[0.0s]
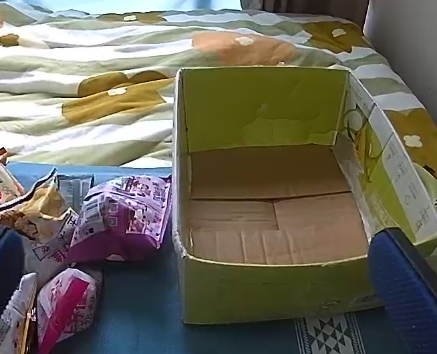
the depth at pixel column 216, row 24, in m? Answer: 1.235 m
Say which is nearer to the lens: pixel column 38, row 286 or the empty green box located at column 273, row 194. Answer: pixel column 38, row 286
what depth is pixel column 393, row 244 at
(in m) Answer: 0.107 m
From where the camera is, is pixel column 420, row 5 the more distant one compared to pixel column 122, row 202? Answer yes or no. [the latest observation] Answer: yes
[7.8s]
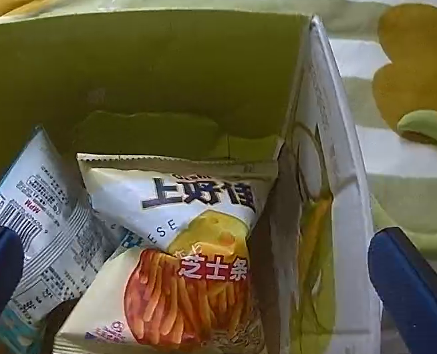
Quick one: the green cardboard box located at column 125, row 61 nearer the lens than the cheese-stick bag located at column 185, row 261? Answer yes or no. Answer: no
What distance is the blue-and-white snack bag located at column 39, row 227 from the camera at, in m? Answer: 0.183 m
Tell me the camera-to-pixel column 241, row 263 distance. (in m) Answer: 0.178 m
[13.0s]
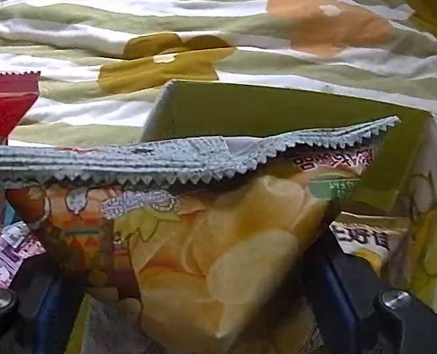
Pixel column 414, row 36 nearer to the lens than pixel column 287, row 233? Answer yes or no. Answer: no
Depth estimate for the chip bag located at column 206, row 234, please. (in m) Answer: 0.087 m
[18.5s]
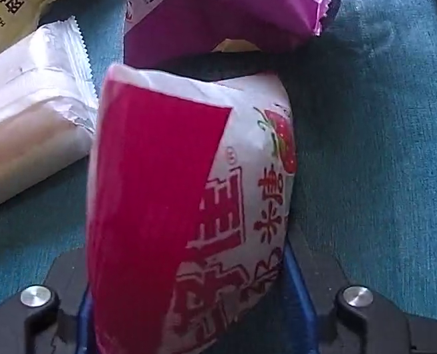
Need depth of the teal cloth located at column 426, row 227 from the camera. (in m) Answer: 0.136 m
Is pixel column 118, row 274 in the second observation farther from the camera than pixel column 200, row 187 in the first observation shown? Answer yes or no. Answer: no
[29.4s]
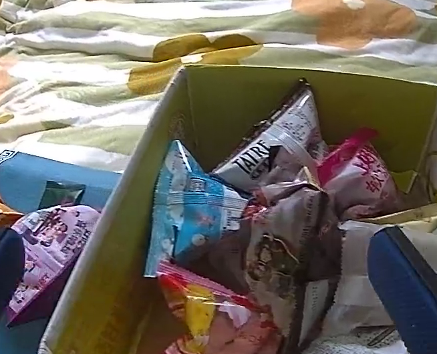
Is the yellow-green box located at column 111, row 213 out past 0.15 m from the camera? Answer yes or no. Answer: yes
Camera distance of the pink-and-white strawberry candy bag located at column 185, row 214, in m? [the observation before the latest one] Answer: 0.074 m
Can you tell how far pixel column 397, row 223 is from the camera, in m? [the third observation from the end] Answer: 0.342 m
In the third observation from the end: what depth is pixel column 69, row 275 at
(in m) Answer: 0.085 m
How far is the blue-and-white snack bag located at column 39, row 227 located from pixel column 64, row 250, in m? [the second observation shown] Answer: 0.017 m
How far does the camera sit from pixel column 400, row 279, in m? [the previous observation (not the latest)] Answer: 0.132 m
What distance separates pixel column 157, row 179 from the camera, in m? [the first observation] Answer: 0.472 m
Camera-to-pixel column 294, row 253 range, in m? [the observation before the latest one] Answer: 0.097 m
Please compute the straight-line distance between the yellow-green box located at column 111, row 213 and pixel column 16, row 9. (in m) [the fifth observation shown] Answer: 1.092 m
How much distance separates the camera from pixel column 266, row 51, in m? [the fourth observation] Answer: 0.172 m
